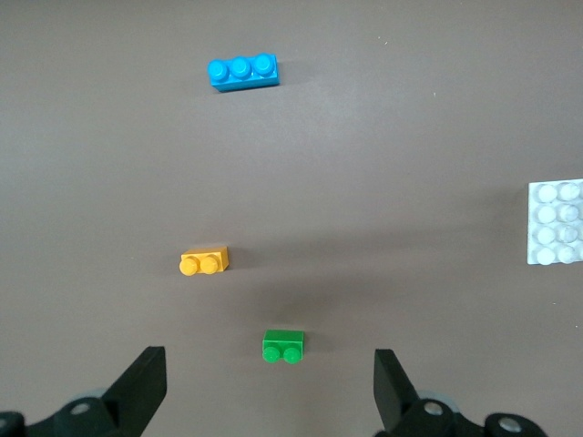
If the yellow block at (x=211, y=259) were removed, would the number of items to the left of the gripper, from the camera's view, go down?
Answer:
yes
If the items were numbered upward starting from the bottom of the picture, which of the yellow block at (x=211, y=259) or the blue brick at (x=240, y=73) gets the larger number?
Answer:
the blue brick
